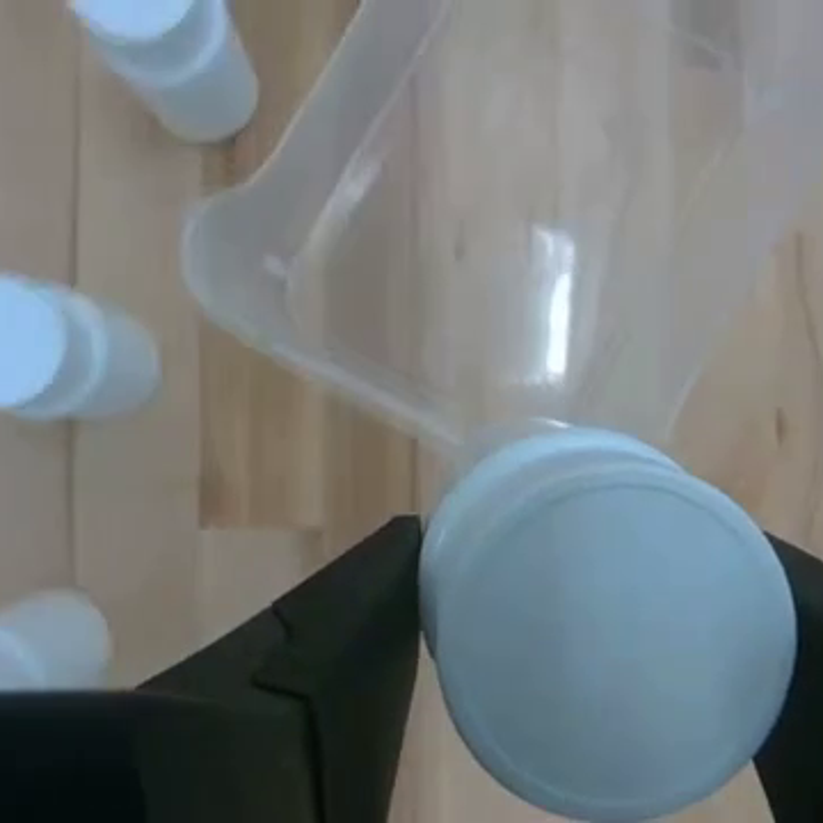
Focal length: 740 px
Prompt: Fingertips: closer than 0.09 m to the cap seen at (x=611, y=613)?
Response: yes

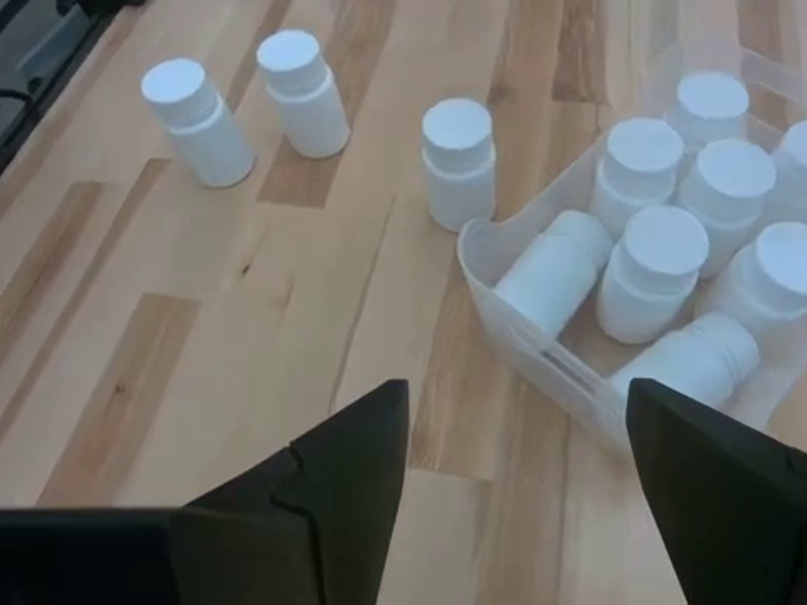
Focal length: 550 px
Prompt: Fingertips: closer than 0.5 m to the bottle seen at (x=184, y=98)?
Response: yes

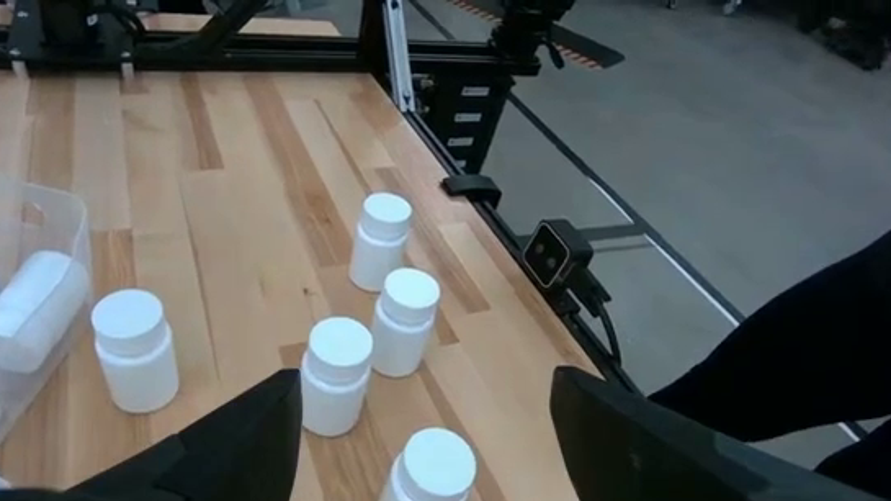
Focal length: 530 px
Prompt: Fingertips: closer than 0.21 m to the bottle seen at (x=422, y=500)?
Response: yes

